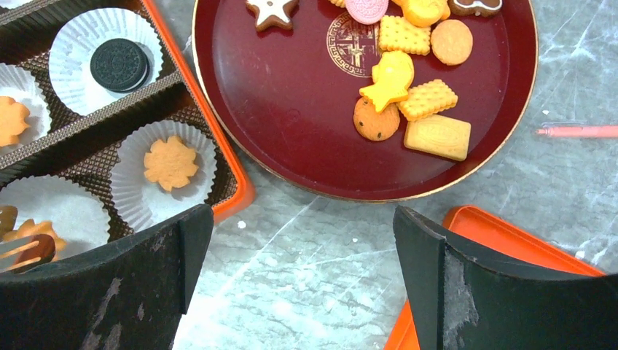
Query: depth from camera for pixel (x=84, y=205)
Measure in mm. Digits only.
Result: 249
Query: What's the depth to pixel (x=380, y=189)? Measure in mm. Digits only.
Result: 276
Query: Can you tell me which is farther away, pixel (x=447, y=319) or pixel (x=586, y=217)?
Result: pixel (x=586, y=217)
